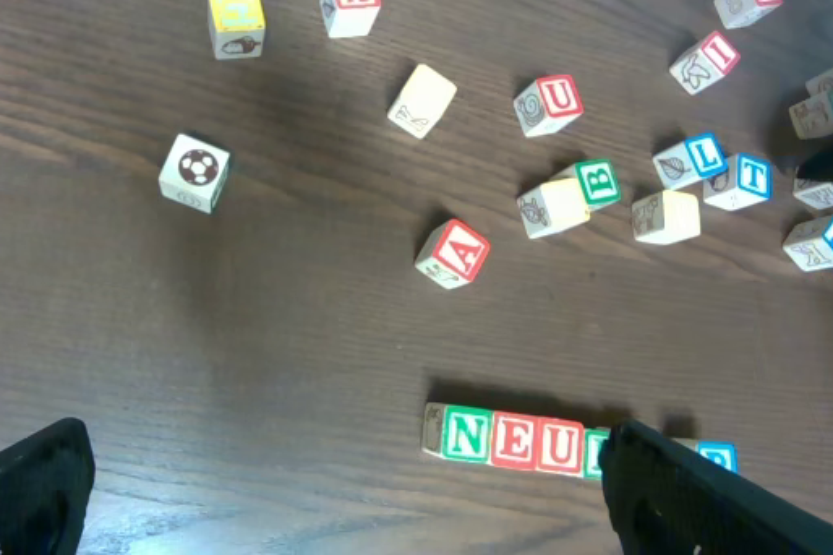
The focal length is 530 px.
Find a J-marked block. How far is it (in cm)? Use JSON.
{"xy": [193, 176], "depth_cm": 28.8}
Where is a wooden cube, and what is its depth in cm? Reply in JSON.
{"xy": [235, 8], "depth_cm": 31.5}
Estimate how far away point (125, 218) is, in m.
0.31
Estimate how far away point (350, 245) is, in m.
0.33
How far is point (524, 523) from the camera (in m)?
0.33
